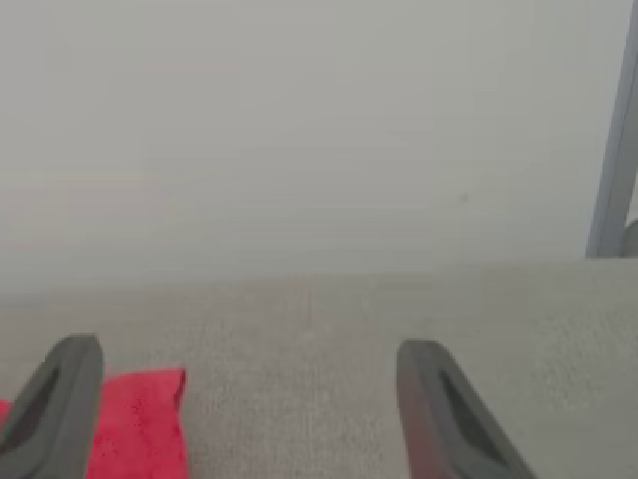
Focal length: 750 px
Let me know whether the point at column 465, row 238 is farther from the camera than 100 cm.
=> Nope.
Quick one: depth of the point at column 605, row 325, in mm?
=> Roughly 379 mm.
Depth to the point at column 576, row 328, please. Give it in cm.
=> I'd estimate 37.7 cm.
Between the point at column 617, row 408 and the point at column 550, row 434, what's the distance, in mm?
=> ~35 mm
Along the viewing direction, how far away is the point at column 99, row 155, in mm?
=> I'd estimate 536 mm.
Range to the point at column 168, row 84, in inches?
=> Looks like 20.2 in.
